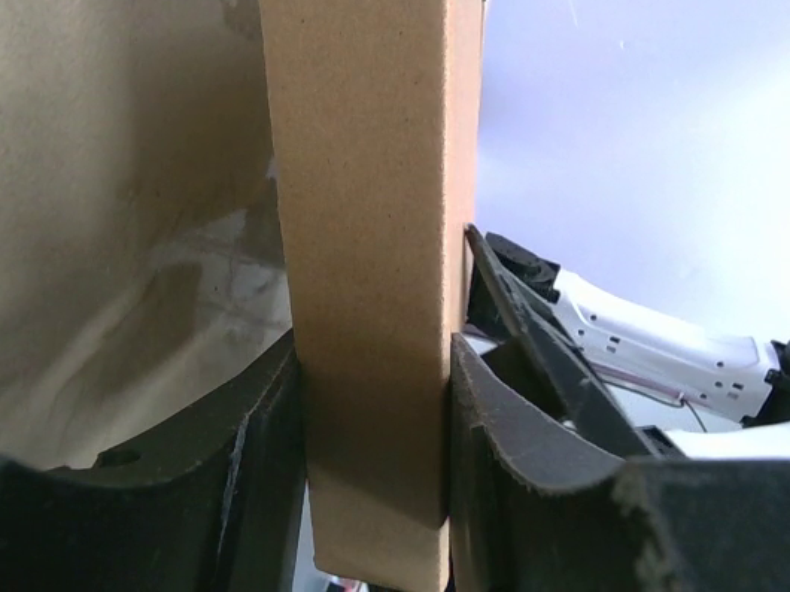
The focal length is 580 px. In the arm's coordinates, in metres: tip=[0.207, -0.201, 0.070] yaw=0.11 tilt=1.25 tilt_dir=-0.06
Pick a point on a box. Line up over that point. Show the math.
Box: pixel (371, 48)
Spot straight below the gripper: (144, 260)
Error right in the image ≈ 0.015 m
Error up in the image ≈ 0.077 m
Image right, in the arm's axes = (cos(yaw), sin(yaw)) = (cos(0.11), sin(0.11)) = (0.994, 0.110)
Image up, in the arm's axes = (-sin(yaw), cos(yaw)) = (-0.110, 0.994)
Move = error right × image right + error up × image up = 0.015 × (0.994, 0.110) + 0.077 × (-0.110, 0.994) = (0.006, 0.078) m
Target = tip + move = (0.207, -0.201) + (0.006, 0.078) = (0.213, -0.123) m
Length of the move = √(0.006² + 0.078²) = 0.078 m
Lined up to begin with (within 0.02 m)? 0.078 ≥ 0.02, so no
